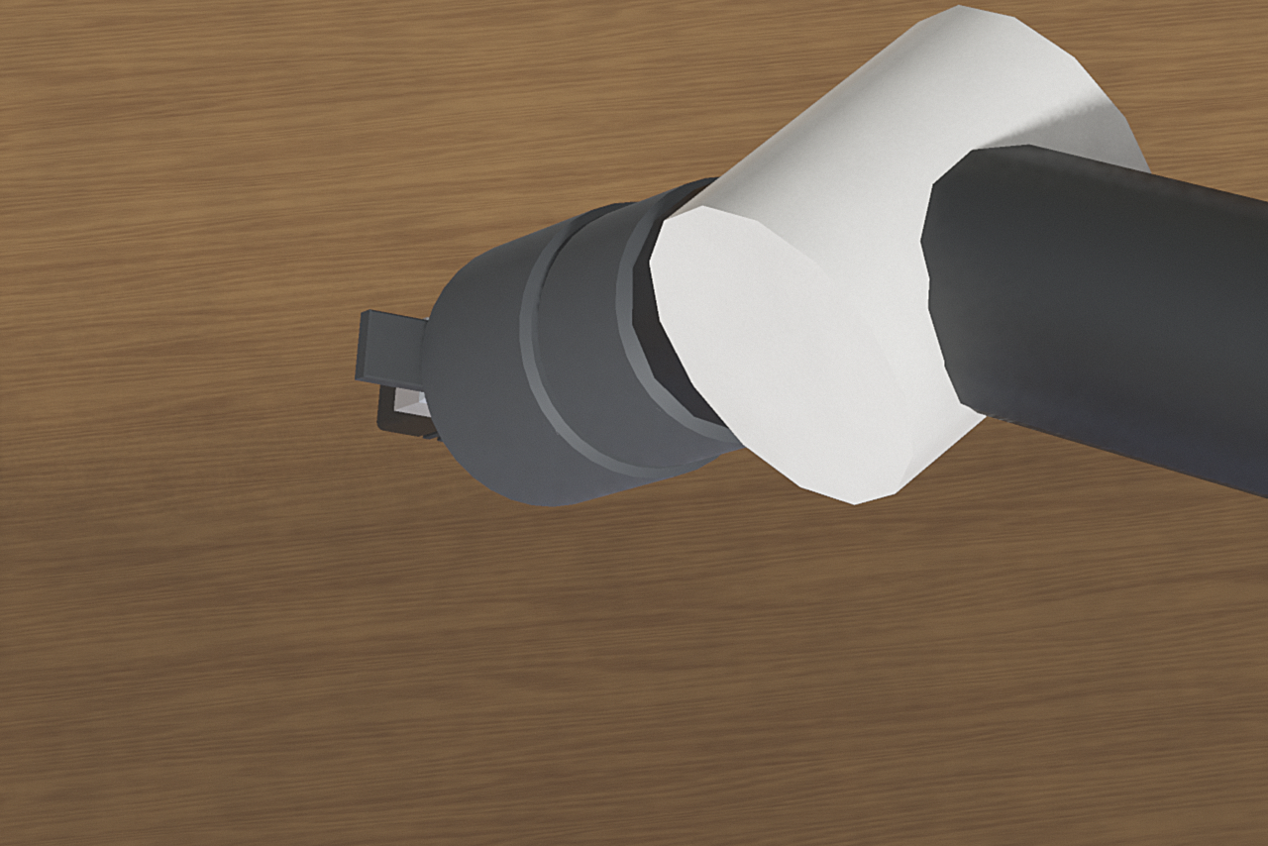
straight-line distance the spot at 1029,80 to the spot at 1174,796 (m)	1.47
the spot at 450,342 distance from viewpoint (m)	1.15
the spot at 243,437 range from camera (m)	2.59
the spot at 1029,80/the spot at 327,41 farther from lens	spot at 327,41
